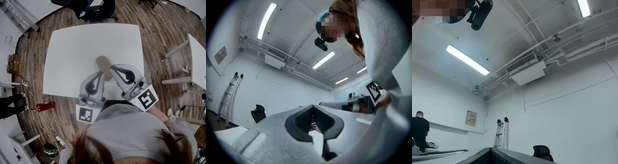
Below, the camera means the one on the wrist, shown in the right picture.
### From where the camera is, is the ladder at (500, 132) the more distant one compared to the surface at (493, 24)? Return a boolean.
true

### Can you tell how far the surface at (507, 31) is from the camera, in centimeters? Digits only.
218.4

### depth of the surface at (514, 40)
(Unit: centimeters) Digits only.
239.8

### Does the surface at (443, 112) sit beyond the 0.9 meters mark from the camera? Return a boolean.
true

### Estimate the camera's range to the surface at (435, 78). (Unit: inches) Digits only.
85.8

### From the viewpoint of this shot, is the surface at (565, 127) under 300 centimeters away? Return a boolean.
true

